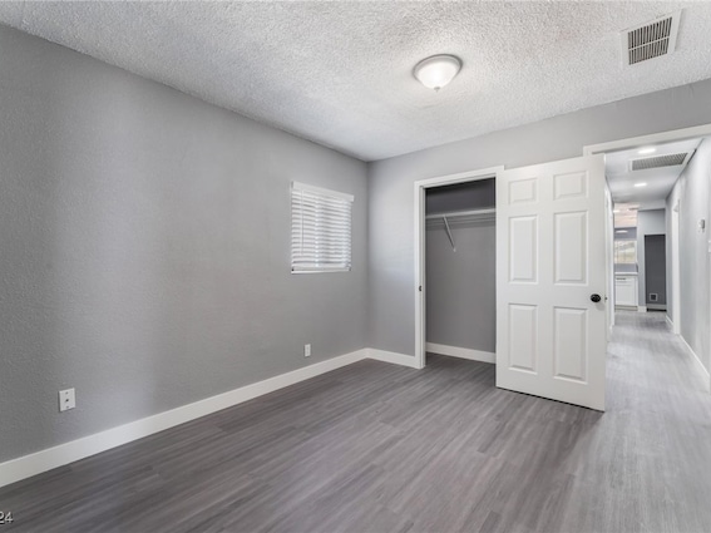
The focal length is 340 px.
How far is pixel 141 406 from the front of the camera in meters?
2.44

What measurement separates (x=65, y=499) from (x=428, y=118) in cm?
379

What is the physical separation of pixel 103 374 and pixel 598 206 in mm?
4068

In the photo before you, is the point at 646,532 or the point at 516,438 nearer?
the point at 646,532

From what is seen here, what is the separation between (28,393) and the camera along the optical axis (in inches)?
77.4

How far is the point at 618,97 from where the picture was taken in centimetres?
294

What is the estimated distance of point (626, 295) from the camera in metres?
9.51

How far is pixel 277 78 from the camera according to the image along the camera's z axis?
255 cm

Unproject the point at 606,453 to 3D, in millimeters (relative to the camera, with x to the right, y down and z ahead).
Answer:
(1651, 1233, 2335)

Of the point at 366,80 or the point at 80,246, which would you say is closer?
the point at 80,246

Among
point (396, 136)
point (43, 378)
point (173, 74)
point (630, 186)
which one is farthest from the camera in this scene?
point (630, 186)

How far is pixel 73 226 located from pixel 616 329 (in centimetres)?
841

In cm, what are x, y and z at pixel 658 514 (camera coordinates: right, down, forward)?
(150, 123, 177)

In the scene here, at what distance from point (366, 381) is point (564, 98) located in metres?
3.18

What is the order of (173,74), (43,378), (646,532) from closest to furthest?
(646,532) < (43,378) < (173,74)

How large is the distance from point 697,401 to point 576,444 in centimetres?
171

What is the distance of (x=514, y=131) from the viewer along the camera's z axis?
139 inches

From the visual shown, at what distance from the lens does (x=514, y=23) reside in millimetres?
2020

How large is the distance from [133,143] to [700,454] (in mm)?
4388

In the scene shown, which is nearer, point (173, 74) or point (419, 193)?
point (173, 74)

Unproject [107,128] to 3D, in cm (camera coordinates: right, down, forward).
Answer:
(-170, -94, 230)

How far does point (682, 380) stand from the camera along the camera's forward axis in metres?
3.78

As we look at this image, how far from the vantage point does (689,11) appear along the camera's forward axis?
1.98 m
